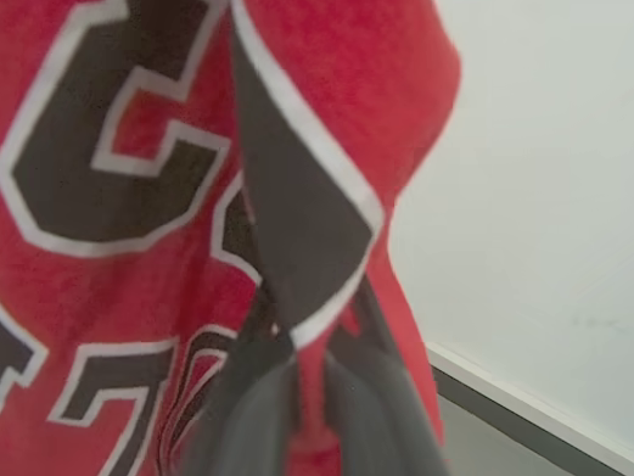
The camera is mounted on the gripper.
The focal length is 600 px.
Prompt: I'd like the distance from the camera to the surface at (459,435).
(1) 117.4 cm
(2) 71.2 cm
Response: 2

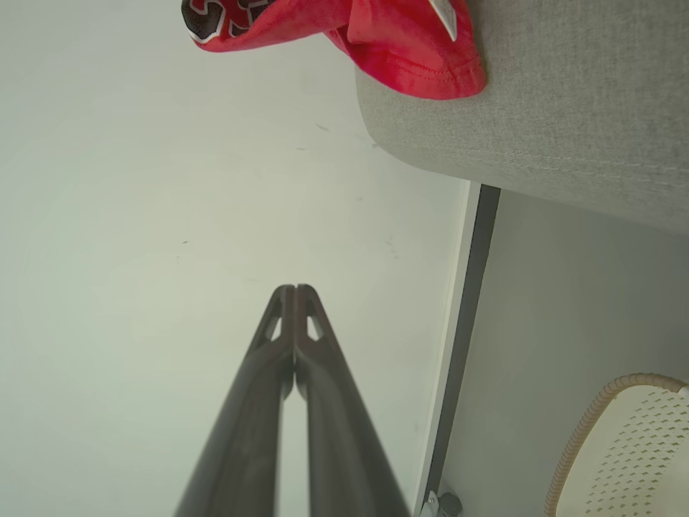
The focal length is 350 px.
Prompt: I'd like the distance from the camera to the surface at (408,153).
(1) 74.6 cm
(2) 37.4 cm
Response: 2

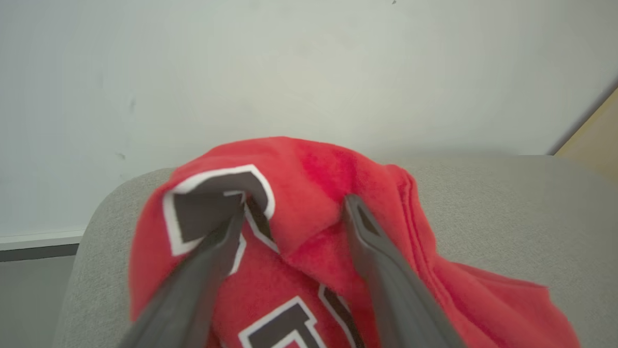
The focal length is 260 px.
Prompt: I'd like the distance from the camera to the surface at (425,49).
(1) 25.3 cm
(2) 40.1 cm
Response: 2

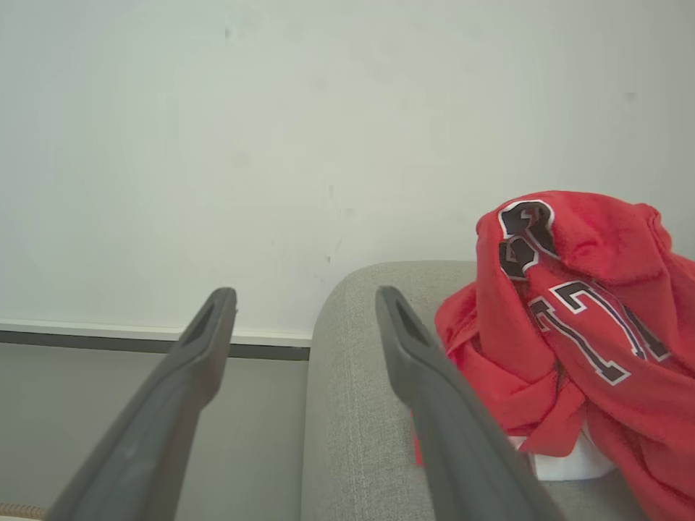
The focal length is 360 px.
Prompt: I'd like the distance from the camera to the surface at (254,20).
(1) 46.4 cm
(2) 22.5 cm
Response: 1

